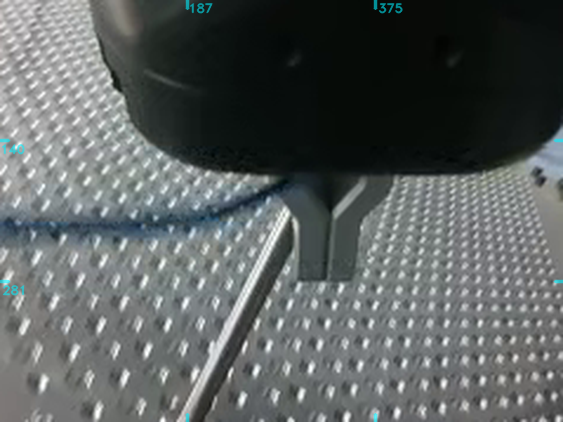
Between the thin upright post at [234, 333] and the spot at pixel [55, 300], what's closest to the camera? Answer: the thin upright post at [234, 333]
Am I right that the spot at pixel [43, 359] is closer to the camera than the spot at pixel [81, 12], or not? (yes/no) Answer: yes
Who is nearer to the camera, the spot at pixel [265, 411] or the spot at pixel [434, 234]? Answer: the spot at pixel [265, 411]
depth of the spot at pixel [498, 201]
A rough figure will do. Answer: 64 centimeters
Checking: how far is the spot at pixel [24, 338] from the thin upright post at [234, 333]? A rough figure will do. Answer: 8 centimeters
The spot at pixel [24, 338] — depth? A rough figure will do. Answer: 25 centimeters
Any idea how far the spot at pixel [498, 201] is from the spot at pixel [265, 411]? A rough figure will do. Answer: 43 centimeters
